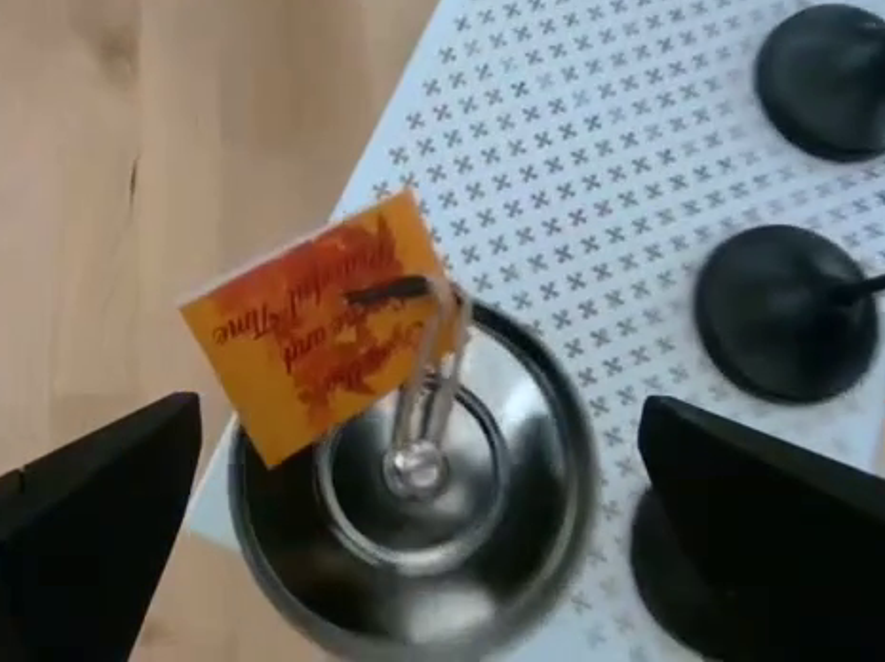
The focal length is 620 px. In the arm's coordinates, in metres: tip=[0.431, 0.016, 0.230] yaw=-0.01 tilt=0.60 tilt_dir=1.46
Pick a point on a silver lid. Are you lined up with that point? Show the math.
Silver lid: at (402, 461)
Going straight down, the gripper lands at: (383, 442)
Error right in the image ≈ 0.006 m
Error up in the image ≈ -0.007 m
Image right, in the arm's axes = (cos(yaw), sin(yaw)) = (cos(-0.01), sin(-0.01)) = (1.000, -0.010)
Image up, in the arm's axes = (-sin(yaw), cos(yaw)) = (0.010, 1.000)
Move = error right × image right + error up × image up = 0.006 × (1.000, -0.010) + (-0.007) × (0.010, 1.000) = (0.006, -0.007) m
Target = tip + move = (0.431, 0.016) + (0.006, -0.007) = (0.437, 0.009) m
Length of the move = √(0.006² + (-0.007)²) = 0.009 m
Lined up (within 0.02 m)? 0.009 < 0.02, so yes
